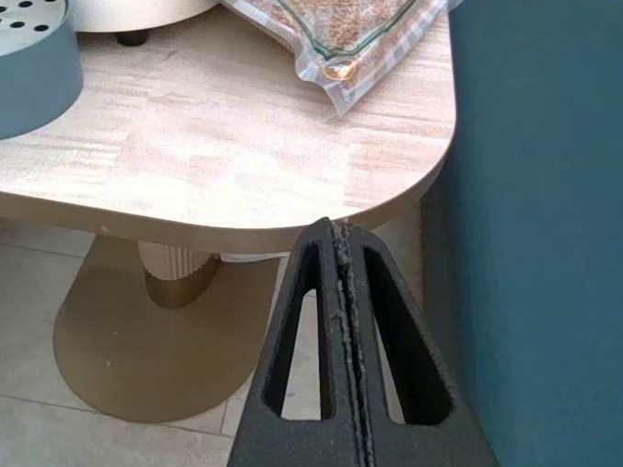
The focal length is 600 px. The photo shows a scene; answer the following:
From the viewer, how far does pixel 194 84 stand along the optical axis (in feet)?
1.286

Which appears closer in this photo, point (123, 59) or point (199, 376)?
point (123, 59)

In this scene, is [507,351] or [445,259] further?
[445,259]

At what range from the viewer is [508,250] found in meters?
0.766

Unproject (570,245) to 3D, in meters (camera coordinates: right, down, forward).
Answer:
(0.333, 0.016, 0.781)

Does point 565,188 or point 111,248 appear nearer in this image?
point 565,188

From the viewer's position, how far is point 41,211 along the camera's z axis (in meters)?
0.311

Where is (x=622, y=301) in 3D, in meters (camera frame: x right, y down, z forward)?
(0.373, 0.083, 0.726)

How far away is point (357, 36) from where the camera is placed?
0.388 metres

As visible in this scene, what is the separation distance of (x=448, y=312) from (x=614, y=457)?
0.843 ft

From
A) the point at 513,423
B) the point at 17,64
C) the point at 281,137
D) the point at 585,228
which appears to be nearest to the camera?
the point at 17,64

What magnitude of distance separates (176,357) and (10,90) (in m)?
0.773

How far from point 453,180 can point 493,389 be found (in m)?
0.349

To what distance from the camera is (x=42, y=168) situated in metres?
0.322

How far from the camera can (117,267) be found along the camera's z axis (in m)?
1.148

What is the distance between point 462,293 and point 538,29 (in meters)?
0.656

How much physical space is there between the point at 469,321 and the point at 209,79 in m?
0.461

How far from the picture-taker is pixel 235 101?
385mm

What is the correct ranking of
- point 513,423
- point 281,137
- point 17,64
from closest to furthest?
point 17,64
point 281,137
point 513,423

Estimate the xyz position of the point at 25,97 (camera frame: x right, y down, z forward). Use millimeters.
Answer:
(-159, -76, 328)

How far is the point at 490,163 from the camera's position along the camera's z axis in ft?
2.880

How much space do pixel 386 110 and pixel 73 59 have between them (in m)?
0.197

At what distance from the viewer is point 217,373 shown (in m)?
1.016
